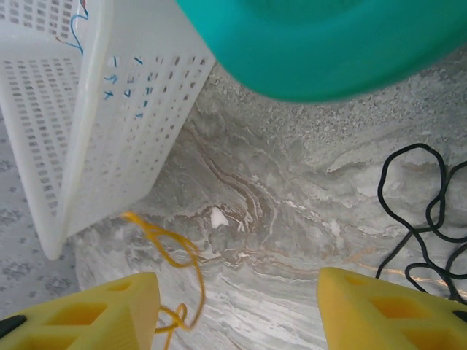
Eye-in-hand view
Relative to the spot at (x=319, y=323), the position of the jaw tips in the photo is higher.
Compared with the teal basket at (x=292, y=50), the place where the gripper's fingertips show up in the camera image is lower.
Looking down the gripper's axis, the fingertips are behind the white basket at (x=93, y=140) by 0.08 m.
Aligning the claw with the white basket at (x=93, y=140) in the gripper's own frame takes 0.08 m left and 0.02 m up.
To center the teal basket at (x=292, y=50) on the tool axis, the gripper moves 0.01 m right and 0.07 m up.
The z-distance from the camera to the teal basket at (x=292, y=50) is 0.05 m.
